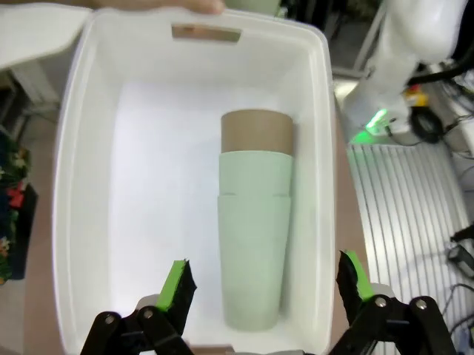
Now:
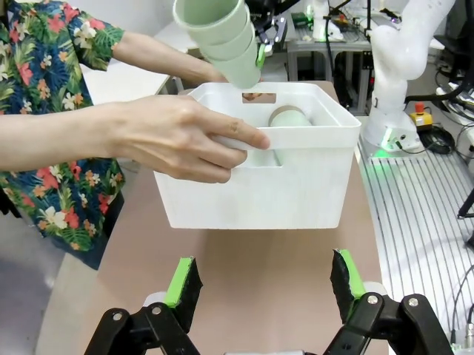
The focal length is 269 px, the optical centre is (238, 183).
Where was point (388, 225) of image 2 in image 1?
[371, 236]
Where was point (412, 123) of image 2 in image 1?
[405, 104]
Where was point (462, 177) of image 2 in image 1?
[448, 176]
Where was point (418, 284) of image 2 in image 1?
hidden
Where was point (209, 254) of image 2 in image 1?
hidden
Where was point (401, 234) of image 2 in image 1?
[384, 248]
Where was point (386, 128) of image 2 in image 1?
[378, 109]
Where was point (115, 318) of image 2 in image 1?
on the gripper
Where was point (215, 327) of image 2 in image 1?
out of view
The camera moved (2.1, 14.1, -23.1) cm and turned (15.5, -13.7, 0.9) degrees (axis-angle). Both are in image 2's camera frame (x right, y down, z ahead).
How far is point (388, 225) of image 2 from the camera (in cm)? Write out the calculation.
Match in image 1: (371, 236)
Lens distortion: too large to triangulate
Depth by eye ≈ 66.2 cm
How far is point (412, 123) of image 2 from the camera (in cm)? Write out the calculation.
Match in image 1: (405, 104)
Lens distortion: too large to triangulate
Depth by eye ≈ 80.1 cm
